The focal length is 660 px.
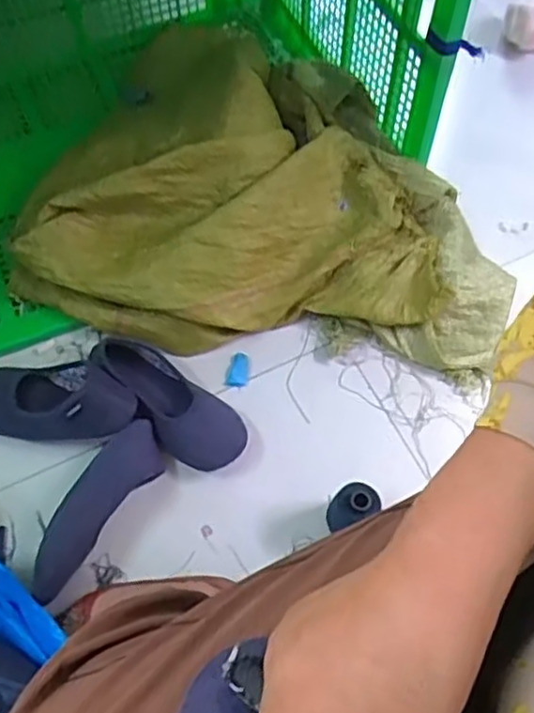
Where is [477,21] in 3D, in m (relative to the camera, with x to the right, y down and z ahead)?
(0.425, -0.673, 1.378)

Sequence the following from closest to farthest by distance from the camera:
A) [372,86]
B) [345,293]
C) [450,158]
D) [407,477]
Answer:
[407,477]
[345,293]
[372,86]
[450,158]

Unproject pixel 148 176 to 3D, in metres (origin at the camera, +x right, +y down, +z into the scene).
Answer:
(-0.160, -0.242, 0.921)

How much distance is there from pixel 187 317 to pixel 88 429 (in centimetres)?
20.5

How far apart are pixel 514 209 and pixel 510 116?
0.17 metres

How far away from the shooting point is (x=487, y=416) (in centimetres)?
29.5

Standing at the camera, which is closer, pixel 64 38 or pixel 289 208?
pixel 289 208

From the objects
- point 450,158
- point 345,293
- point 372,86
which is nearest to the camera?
point 345,293

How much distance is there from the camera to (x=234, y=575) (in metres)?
0.82

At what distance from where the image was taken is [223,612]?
364mm

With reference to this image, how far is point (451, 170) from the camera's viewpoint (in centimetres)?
122.4

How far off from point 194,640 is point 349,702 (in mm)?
136

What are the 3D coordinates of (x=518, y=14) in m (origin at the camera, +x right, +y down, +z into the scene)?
(0.458, -0.619, 1.243)

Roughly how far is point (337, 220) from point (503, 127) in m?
0.41

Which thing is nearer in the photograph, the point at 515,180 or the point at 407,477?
the point at 407,477

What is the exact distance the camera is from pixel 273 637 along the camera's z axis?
26.9 cm

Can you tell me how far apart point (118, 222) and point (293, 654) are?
2.615ft

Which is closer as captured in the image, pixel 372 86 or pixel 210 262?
pixel 210 262

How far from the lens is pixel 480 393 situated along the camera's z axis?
37.04 inches

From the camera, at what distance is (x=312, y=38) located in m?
1.21

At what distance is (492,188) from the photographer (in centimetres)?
122.3

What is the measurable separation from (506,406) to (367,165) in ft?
2.47

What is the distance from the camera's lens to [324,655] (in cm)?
24.5
